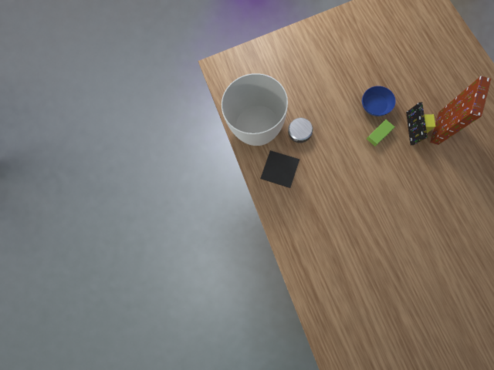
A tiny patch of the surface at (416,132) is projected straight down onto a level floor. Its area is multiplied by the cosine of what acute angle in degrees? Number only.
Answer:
79
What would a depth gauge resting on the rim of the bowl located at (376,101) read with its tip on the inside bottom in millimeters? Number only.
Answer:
29
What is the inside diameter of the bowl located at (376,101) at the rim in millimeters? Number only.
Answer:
108
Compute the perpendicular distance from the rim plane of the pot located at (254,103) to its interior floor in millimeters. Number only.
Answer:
161
